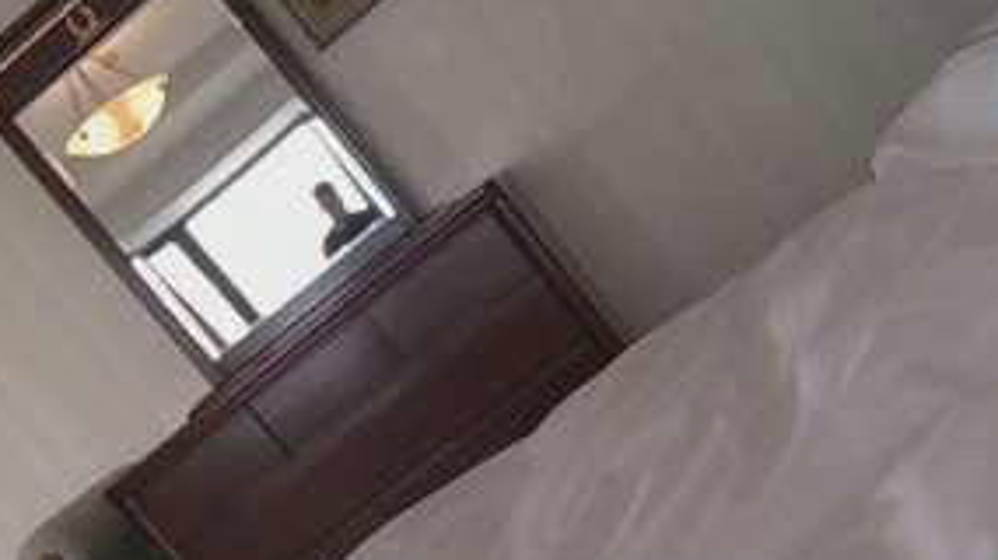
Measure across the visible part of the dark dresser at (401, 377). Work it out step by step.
Actual size: about 113.6 cm
Edges: (166, 556), (554, 262)
Apparent size = sqrt((554 - 166)^2 + (556 - 262)^2) = 487 px
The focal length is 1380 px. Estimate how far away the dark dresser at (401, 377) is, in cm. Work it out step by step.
Depth = focal length * actual size / apparent size = 1380 * 113.6 / 487 = 321.9 cm
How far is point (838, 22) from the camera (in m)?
3.379
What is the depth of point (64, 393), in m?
3.600
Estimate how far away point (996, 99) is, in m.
1.181
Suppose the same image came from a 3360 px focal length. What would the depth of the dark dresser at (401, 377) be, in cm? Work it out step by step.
Depth = focal length * actual size / apparent size = 3360 * 113.6 / 487 = 783.8 cm
